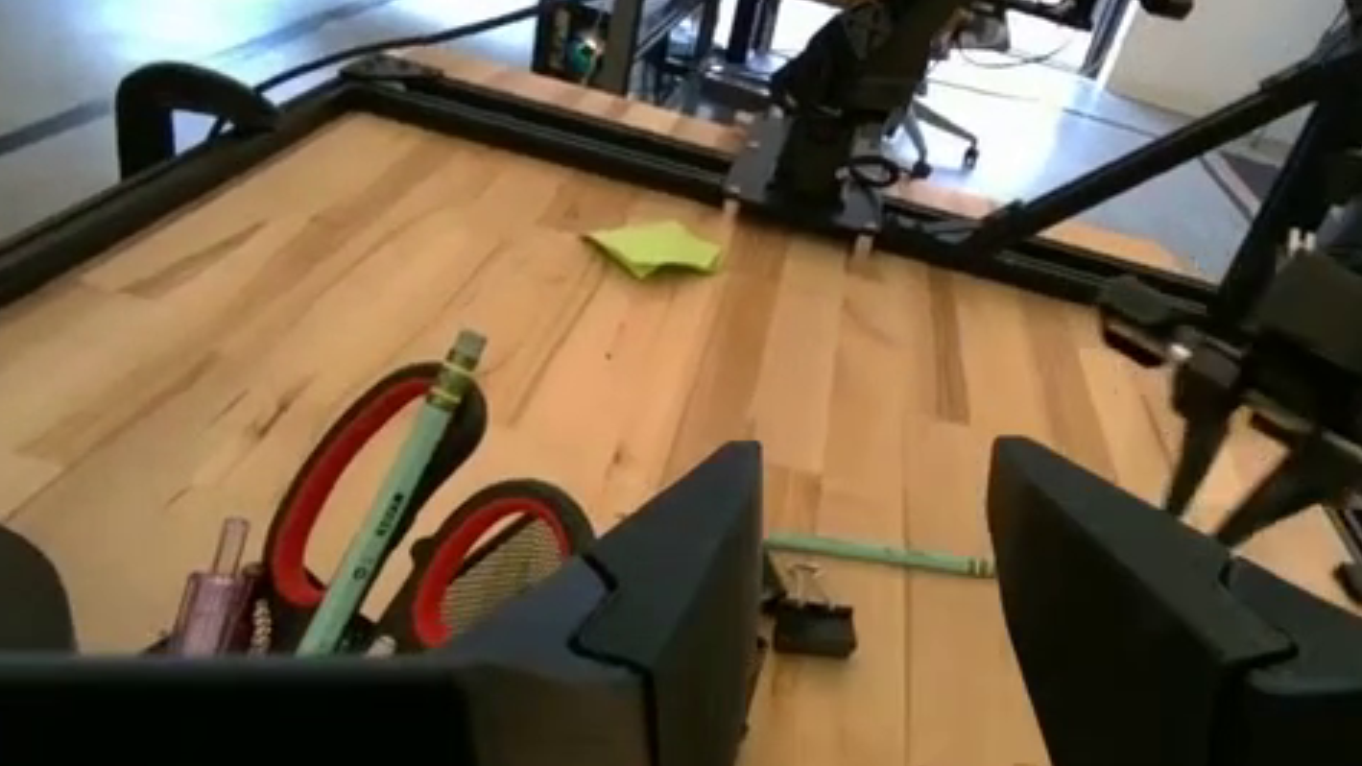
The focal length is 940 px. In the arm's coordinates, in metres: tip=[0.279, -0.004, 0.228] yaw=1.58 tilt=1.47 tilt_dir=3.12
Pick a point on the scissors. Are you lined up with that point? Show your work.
Scissors: at (467, 583)
Where the gripper would land if lowered straight down: below the picture
Error right in the picture ≈ -0.065 m
Error up in the picture ≈ 0.087 m
Picture right, in the arm's axes = (cos(yaw), sin(yaw)) = (cos(1.58), sin(1.58)) = (-0.009, 1.000)
Picture up, in the arm's axes = (-sin(yaw), cos(yaw)) = (-1.000, -0.009)
Move = error right * picture right + error up * picture up = -0.065 * (-0.009, 1.000) + 0.087 * (-1.000, -0.009) = (-0.086, -0.066) m
New position = tip + move = (0.279, -0.004) + (-0.086, -0.066) = (0.193, -0.070) m
Distance to move = sqrt((-0.086)^2 + (-0.066)^2) = 0.108 m
Lined up (within 0.02 m)? 0.108 >= 0.02, so no
